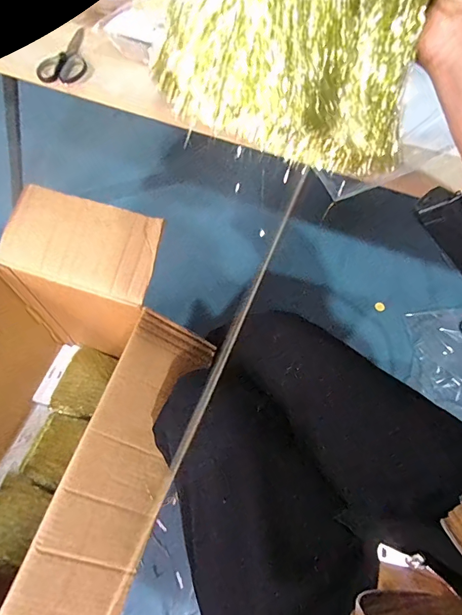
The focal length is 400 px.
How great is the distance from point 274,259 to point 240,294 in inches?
5.95

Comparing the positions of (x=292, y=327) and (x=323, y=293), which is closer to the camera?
(x=292, y=327)

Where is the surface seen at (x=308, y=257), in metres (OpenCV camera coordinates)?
(0.242, -0.155, 1.240)

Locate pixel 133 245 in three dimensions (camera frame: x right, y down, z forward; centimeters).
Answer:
(-17.7, -11.3, 72.7)

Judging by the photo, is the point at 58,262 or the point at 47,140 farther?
the point at 47,140

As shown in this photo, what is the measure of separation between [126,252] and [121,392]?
0.829 ft

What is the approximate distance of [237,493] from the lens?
469 millimetres

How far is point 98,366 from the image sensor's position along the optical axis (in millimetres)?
1004

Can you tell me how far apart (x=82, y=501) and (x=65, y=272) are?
389mm

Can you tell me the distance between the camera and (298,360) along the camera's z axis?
60.3 centimetres

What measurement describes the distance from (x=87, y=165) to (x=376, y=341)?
1143mm

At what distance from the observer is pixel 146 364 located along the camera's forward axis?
2.211 ft

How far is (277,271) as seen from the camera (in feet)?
4.047

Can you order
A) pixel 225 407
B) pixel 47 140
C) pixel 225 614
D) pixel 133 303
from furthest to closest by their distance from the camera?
pixel 47 140 > pixel 133 303 > pixel 225 407 > pixel 225 614

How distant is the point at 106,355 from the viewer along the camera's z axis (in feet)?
3.362

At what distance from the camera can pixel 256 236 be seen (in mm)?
1327

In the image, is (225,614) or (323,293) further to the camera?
(323,293)

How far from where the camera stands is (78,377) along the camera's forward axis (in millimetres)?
991

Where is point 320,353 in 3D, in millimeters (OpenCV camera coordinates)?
(138, 71, 610)

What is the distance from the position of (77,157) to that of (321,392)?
125.5cm

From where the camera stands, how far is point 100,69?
2.033 feet

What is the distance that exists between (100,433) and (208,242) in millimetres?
949

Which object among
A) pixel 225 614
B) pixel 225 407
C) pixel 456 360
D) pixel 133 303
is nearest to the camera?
pixel 225 614
